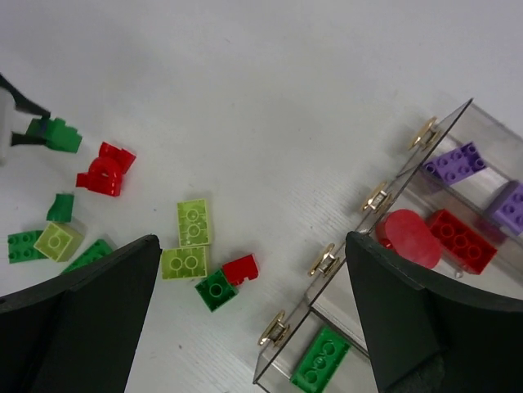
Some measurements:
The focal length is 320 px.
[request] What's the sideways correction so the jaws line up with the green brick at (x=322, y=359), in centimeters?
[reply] 6.4cm to the right
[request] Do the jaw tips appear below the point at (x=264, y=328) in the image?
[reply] no
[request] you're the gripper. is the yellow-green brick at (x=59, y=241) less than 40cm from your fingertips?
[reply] yes
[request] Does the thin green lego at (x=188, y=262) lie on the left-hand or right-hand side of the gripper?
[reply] left
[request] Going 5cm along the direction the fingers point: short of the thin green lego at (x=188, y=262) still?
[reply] yes
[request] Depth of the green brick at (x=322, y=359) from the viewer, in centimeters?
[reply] approx. 31.8cm
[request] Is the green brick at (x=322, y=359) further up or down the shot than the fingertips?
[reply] down
